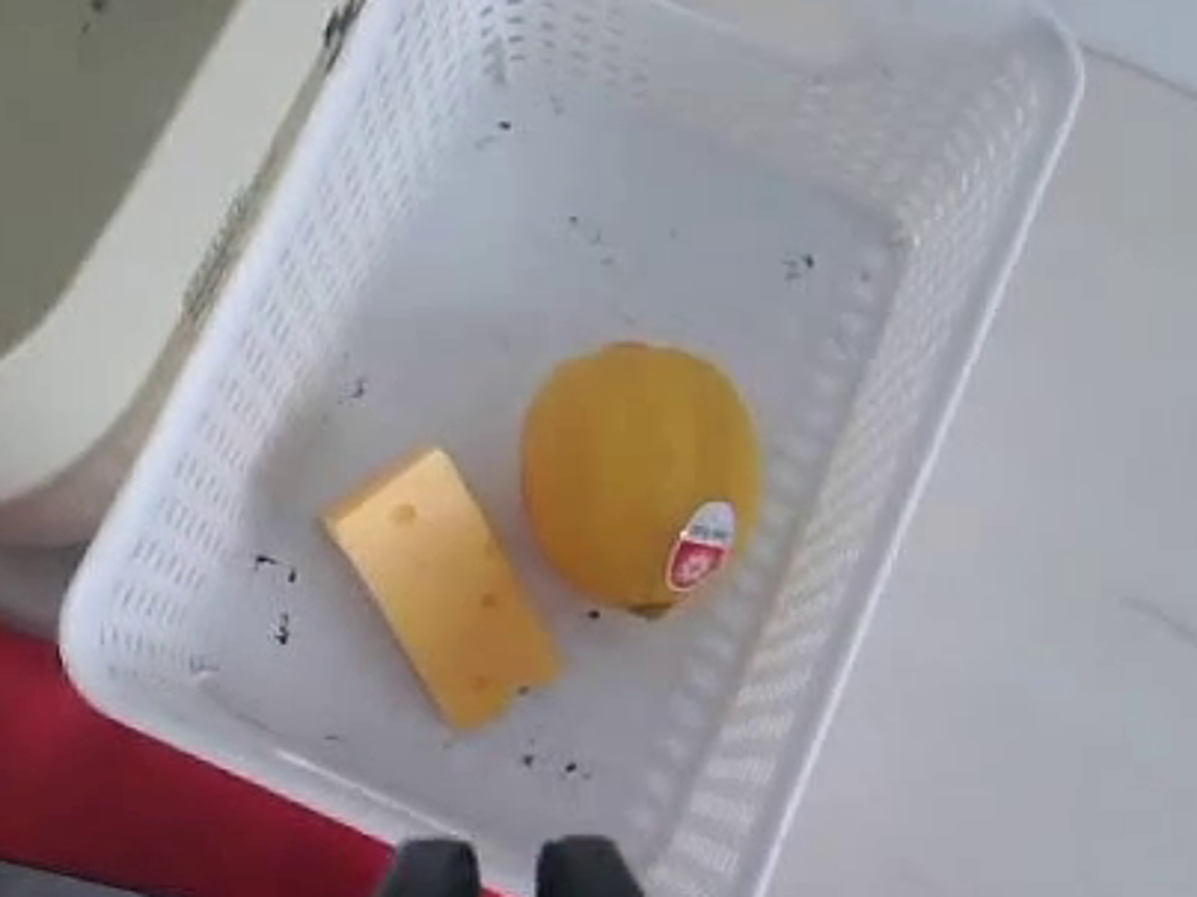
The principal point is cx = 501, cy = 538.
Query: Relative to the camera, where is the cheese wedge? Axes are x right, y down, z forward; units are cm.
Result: (-1.5, 1.2, 35.0)
